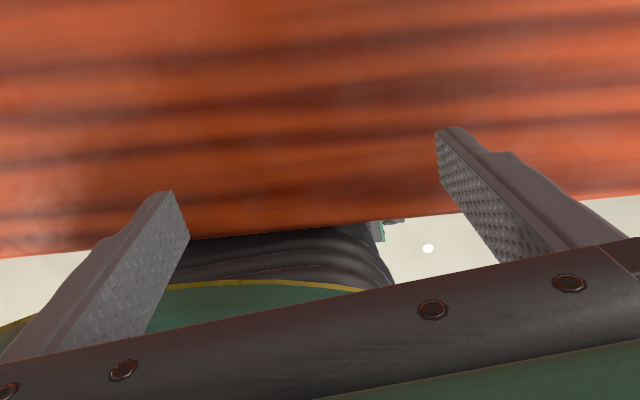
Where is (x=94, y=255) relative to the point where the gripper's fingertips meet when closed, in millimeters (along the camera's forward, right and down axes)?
(-45, -67, 24)

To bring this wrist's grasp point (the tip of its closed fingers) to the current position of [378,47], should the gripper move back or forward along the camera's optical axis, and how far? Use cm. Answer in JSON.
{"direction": "forward", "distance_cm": 16.6}

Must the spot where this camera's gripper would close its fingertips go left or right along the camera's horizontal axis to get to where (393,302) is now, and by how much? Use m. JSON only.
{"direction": "right", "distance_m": 0.017}

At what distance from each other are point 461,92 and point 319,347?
0.343m

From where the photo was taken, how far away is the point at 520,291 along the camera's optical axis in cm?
6.7

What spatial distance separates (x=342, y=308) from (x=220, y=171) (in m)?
0.348

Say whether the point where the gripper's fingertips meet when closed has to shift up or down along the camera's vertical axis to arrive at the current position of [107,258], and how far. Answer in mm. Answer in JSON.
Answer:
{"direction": "down", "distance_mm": 24}

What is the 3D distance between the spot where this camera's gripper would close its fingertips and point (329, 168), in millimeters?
217

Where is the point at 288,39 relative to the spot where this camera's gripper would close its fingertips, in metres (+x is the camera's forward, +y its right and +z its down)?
(0.165, -0.020, -0.123)

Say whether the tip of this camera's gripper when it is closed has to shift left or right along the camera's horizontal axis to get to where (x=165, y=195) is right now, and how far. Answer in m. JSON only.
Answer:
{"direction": "left", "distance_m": 0.058}

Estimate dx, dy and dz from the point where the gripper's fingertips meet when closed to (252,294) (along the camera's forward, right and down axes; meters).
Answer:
(0.069, -0.034, 0.061)

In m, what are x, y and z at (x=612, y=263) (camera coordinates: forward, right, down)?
(0.068, 0.045, 0.010)

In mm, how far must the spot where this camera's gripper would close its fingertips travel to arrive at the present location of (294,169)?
218

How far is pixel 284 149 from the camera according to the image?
0.393 metres

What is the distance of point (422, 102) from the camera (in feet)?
1.219

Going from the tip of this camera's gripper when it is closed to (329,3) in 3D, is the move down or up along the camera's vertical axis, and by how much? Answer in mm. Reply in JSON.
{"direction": "up", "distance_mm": 146}

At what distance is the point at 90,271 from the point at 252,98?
266 mm

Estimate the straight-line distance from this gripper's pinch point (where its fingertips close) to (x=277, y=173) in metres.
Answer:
0.222

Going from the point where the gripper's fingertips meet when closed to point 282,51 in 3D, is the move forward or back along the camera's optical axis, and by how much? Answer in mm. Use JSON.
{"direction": "forward", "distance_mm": 169}

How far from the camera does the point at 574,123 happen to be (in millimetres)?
377
